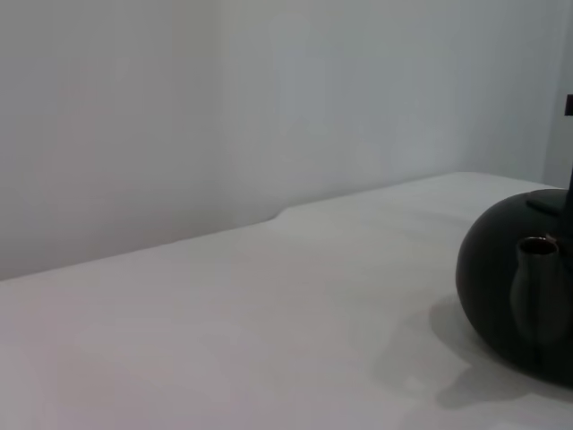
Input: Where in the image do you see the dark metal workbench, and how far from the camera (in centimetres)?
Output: No dark metal workbench visible
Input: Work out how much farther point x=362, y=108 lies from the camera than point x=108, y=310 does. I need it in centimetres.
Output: 22.9
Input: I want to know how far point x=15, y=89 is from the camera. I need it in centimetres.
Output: 41.6
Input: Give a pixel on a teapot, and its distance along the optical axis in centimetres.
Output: x=501, y=287, 29.6 centimeters
